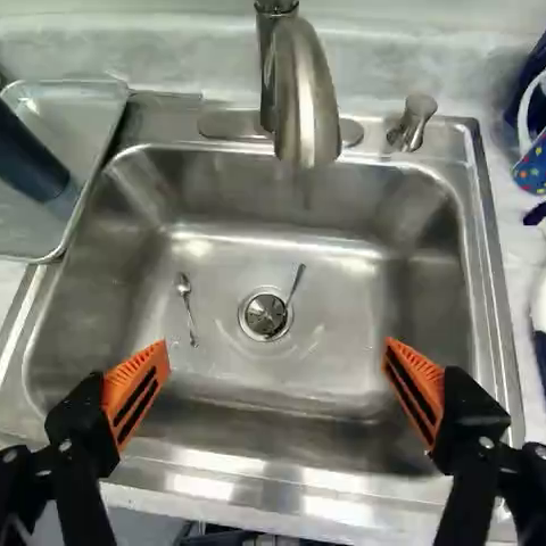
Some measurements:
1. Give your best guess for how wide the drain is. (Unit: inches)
4.0
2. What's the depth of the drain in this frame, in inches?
21.1
